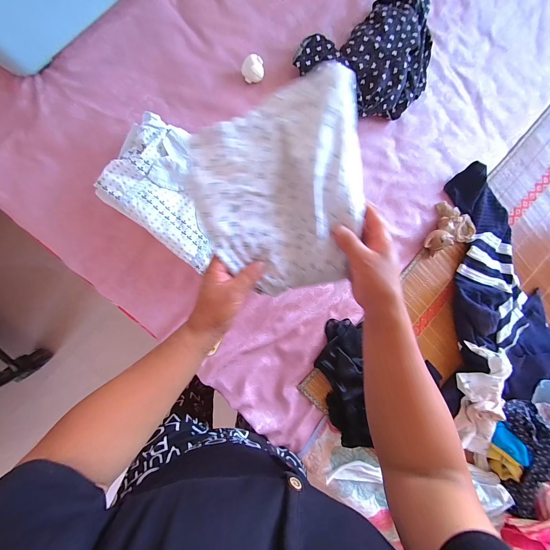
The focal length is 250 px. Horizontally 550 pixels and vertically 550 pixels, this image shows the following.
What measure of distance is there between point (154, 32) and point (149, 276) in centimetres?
47.1

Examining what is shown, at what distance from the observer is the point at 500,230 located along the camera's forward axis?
24.21 inches

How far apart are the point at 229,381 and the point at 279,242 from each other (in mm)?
389

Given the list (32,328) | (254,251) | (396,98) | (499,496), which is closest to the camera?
(254,251)

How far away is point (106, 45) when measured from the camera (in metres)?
0.470

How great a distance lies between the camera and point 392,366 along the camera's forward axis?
0.961 ft

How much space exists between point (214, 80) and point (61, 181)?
0.360m

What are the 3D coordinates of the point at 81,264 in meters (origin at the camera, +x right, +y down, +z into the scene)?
(-0.374, -0.020, 0.489)

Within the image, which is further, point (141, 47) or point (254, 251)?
point (141, 47)

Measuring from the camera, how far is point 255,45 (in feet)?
1.746

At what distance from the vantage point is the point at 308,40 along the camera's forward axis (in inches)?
19.75

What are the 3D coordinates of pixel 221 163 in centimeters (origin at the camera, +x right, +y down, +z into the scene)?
(-6.1, -12.6, 28.6)

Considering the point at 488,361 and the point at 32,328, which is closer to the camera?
the point at 488,361

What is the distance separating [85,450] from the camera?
0.763 ft

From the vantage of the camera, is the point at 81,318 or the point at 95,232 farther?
the point at 81,318

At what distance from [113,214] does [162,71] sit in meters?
0.298

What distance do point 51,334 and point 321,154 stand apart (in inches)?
49.51

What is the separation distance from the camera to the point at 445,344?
62.6cm

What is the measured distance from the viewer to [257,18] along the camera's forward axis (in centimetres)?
53.2

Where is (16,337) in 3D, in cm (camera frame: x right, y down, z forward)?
(-97.5, 23.5, 95.4)

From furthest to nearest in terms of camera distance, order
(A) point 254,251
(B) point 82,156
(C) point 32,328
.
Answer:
(C) point 32,328
(B) point 82,156
(A) point 254,251

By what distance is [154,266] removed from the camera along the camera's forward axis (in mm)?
523

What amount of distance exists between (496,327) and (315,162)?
644 mm
